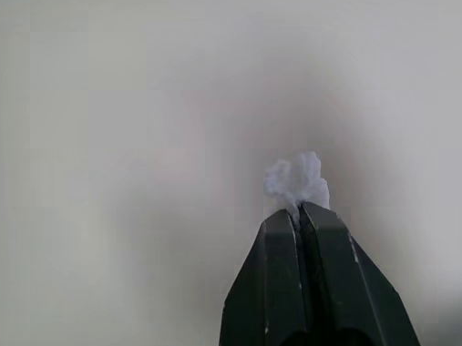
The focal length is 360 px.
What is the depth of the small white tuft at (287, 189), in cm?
10.1
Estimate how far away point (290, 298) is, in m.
0.06
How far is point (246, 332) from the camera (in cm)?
5.9
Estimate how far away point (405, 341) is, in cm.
5.8
